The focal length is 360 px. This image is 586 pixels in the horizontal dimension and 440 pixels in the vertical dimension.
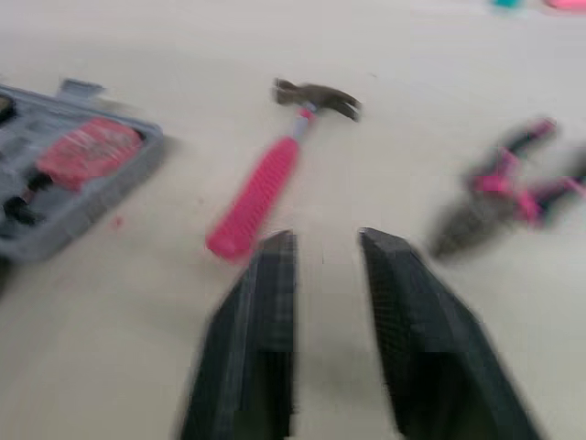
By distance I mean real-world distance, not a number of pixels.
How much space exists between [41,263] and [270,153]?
142 millimetres

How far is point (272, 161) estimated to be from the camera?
0.228 m

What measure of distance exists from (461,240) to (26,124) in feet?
1.032

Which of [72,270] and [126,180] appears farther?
[126,180]

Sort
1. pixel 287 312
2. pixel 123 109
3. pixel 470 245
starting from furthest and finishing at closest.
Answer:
pixel 123 109 > pixel 470 245 > pixel 287 312

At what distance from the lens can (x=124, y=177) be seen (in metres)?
0.220

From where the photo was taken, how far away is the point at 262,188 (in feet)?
0.693

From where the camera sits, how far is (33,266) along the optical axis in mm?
186

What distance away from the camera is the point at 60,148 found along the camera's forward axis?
0.770ft

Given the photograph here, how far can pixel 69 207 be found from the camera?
0.637ft

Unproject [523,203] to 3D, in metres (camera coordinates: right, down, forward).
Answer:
(0.127, -0.009, 0.196)

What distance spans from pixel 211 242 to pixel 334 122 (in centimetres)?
13.7

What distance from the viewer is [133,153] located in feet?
0.766

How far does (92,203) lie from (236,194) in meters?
0.081

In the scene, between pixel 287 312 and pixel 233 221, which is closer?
pixel 287 312

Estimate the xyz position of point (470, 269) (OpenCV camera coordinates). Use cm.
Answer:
(8.4, 2.3, 16.8)

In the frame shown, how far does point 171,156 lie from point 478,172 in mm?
198

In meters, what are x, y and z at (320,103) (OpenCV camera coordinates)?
(0.021, -0.092, 0.281)

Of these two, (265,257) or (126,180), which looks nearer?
(265,257)

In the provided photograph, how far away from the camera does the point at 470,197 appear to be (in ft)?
0.660

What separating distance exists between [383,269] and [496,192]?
6.05 inches

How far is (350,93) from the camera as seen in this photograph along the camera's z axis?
11.51 inches

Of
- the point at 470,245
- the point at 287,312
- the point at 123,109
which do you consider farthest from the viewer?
the point at 123,109
